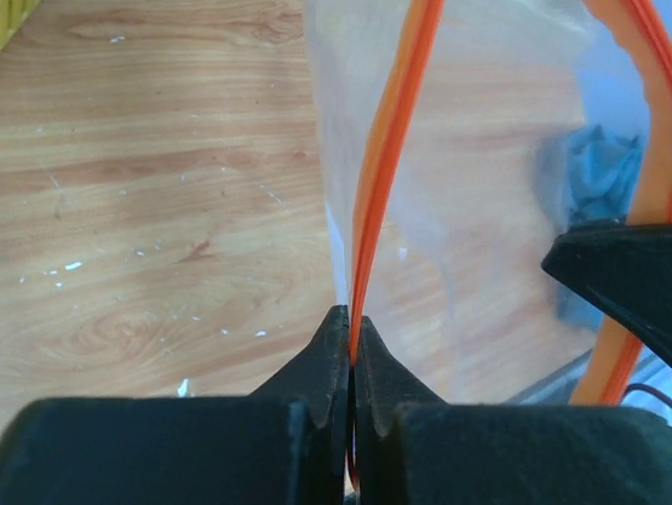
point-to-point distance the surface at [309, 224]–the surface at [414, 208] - 4.2 inches
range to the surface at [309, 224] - 14.5 inches
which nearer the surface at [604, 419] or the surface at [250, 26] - The surface at [604, 419]
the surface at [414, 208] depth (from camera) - 16.7 inches
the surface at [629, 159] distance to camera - 18.7 inches
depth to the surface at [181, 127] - 13.0 inches
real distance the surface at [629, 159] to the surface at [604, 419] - 21.1 inches
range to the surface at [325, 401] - 3.1 inches
